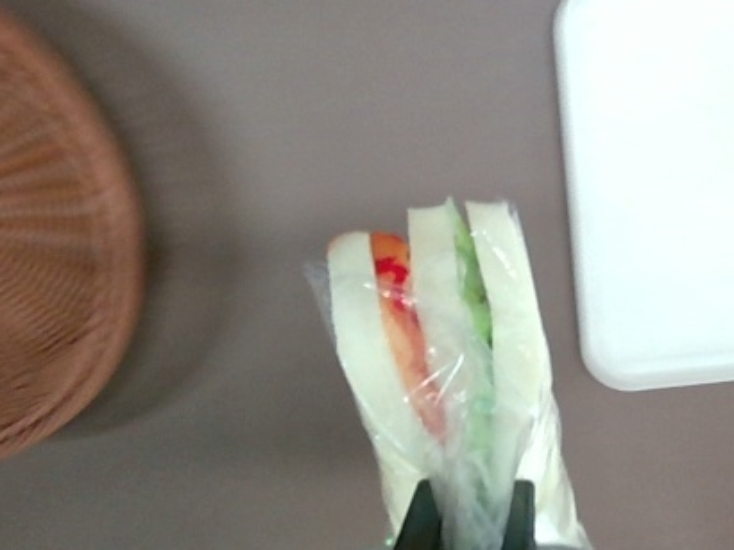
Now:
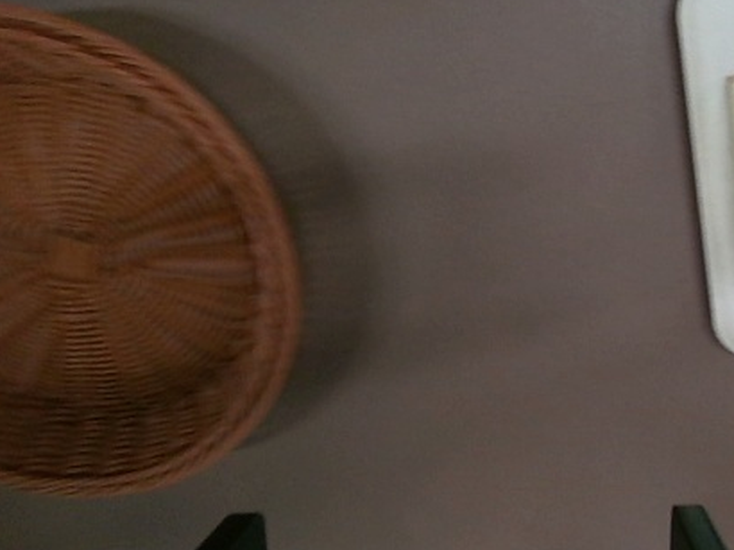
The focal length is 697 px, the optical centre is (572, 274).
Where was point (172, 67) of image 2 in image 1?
[40, 35]
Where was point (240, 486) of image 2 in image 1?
[81, 477]
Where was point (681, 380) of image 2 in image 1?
hidden
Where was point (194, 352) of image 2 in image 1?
[37, 328]
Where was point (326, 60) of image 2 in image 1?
[199, 43]
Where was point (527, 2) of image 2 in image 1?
[406, 3]
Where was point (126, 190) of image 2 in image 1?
out of view
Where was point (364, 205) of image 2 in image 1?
[229, 193]
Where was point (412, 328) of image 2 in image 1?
[272, 326]
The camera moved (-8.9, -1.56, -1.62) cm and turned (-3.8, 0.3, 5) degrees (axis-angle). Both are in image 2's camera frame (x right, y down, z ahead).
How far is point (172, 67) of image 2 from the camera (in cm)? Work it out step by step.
In image 1: (40, 35)
Lens distortion: small
Corrected for the turn = (40, 35) rotated by (3.8, -0.3, -5) degrees = (0, 30)
Parallax in x = 0 - 172 = -172 px
Pixels from centre = 0 - 572 = -572 px
Depth = (focal length * move right - pixels from centre * move ahead) / parallax = (697 * (-8.9) - (-572) * (-1.62)) / (-172) = (-6203.3 - 926.64) / (-172) = -7129.94 / (-172) = 41.5 cm
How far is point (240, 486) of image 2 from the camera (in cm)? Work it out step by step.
In image 1: (81, 477)
Lens distortion: small
Corrected for the turn = (81, 477) rotated by (3.8, -0.3, -5) degrees = (102, 470)
Parallax in x = 102 - 240 = -138 px
Pixels from centre = 102 - 572 = -470 px
Depth = (focal length * move right - pixels from centre * move ahead) / parallax = (697 * (-8.9) - (-470) * (-1.62)) / (-138) = (-6203.3 - 761.4) / (-138) = -6964.7 / (-138) = 50.5 cm
